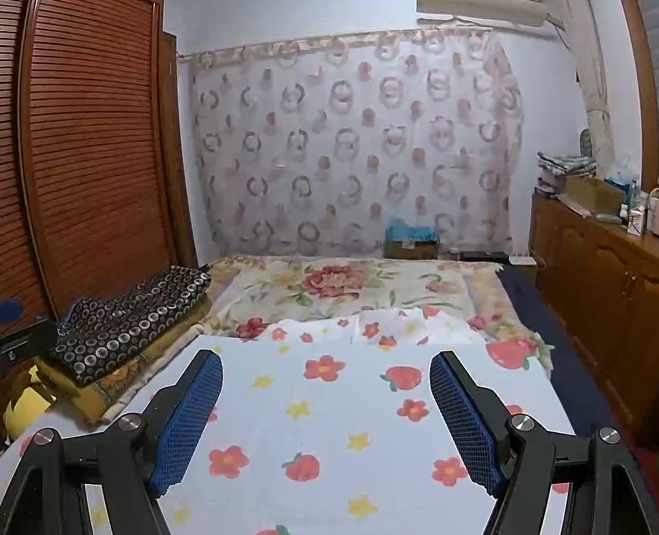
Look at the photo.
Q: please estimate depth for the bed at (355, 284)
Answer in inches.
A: Roughly 52.7 in.
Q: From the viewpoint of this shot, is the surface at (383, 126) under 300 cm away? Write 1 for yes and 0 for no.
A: 1
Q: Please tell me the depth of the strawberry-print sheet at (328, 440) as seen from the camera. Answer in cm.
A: Roughly 31.8 cm.
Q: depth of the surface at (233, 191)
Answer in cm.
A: Roughly 236.5 cm.
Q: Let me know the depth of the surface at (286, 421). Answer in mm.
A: Roughly 346 mm.
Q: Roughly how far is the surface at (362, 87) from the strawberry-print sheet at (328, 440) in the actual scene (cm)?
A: Roughly 212.7 cm.
